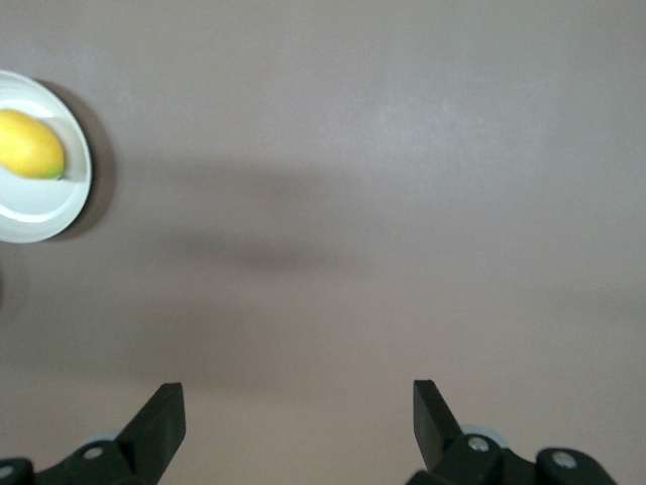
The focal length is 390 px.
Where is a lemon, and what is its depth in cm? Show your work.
Location: (32, 154)
Opposite edges: (32, 117), (32, 178)
Size in pixels = 178 − 117 = 61 px
Physical size ≈ 6.8 cm
Distance from the camera = focal length × physical size ÷ size in pixels = 390 × 6.8 ÷ 61 = 43.5 cm
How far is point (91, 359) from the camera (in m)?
0.536
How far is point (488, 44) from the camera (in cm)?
41.7
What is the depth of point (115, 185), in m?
0.477
